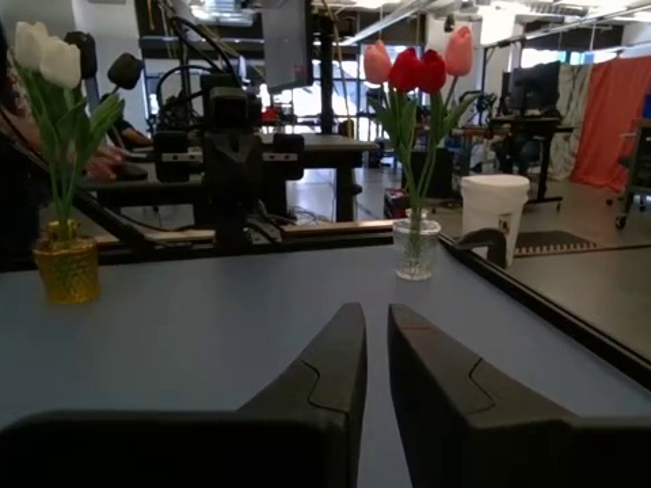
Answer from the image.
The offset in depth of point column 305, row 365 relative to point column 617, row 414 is -28.1 cm.
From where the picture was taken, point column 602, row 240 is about 355.5 cm away.
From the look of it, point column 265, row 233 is 77.2 cm from the camera.
